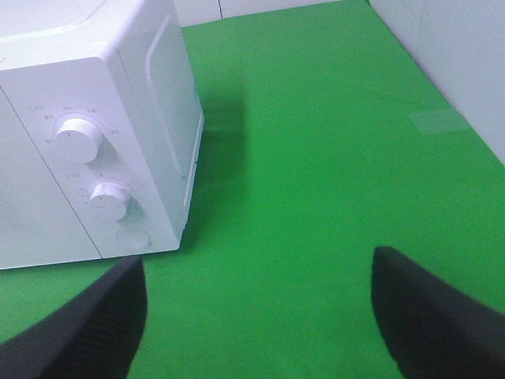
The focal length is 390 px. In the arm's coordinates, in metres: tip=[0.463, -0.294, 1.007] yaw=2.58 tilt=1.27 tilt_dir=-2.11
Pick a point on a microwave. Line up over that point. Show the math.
Microwave: pixel (102, 114)
Spot straight below the gripper: below the image
Offset right in the image ≈ -0.128 m
Offset up in the image ≈ 0.223 m
Image right, in the arm's axes = (cos(yaw), sin(yaw)) = (cos(2.58), sin(2.58)) = (-0.846, 0.533)
Image up, in the arm's axes = (-sin(yaw), cos(yaw)) = (-0.533, -0.846)
Move = offset right · image right + offset up · image up = -0.128 · (-0.846, 0.533) + 0.223 · (-0.533, -0.846) = (-0.011, -0.257) m
New position = tip + move = (0.463, -0.294) + (-0.011, -0.257) = (0.452, -0.551) m
Length of the move = √((-0.011)² + (-0.257)²) = 0.257 m
Lined up before the move (within 0.02 m)? 0.257 ≥ 0.02, so no
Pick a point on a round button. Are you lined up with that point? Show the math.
Round button: pixel (80, 138)
Spot straight below the gripper: below the image
Offset right in the image ≈ -0.147 m
Offset up in the image ≈ 0.208 m
Image right, in the arm's axes = (cos(yaw), sin(yaw)) = (cos(2.58), sin(2.58)) = (-0.846, 0.533)
Image up, in the arm's axes = (-sin(yaw), cos(yaw)) = (-0.533, -0.846)
Move = offset right · image right + offset up · image up = -0.147 · (-0.846, 0.533) + 0.208 · (-0.533, -0.846) = (0.013, -0.254) m
New position = tip + move = (0.463, -0.294) + (0.013, -0.254) = (0.476, -0.548) m
Length of the move = √(0.013² + (-0.254)²) = 0.254 m
Lined up (within 0.02 m)? 0.254 ≥ 0.02, so no
